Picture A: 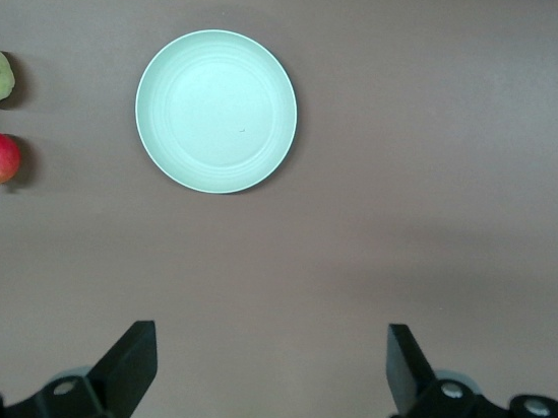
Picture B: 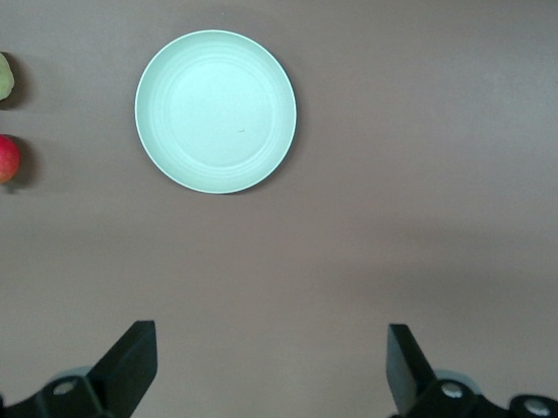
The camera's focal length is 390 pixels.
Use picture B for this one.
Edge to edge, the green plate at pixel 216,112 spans 22.7 cm.
